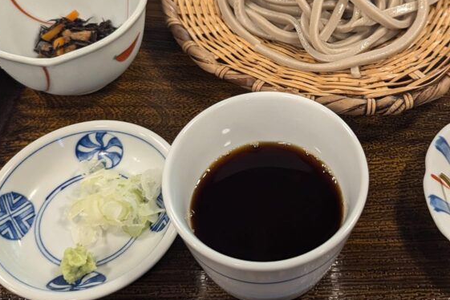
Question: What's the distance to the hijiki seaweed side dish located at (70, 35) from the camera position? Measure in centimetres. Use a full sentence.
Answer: The hijiki seaweed side dish located at (70, 35) is at a depth of 35.1 centimetres.

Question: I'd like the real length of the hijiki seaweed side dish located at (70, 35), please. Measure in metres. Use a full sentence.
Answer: Measured along its longest side, the hijiki seaweed side dish located at (70, 35) is about 0.045 metres.

